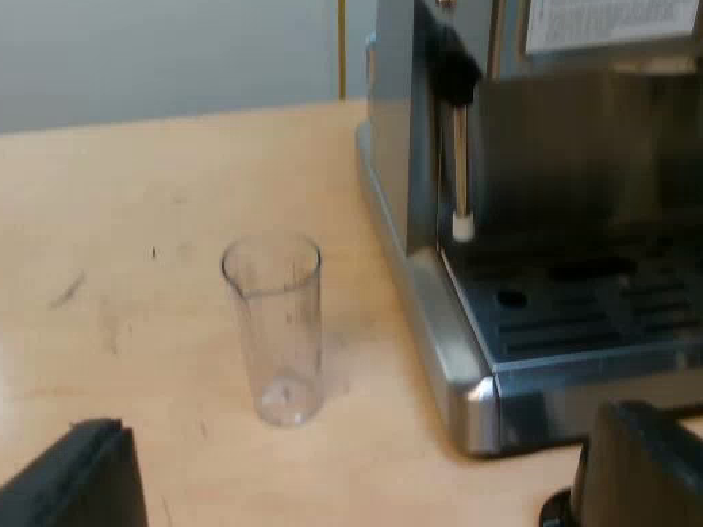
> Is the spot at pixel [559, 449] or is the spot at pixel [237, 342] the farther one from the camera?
The spot at pixel [237, 342].
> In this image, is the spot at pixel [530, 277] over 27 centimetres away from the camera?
Yes.
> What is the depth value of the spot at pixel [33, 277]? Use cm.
59.3 centimetres.
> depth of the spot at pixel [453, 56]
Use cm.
43.7 centimetres.
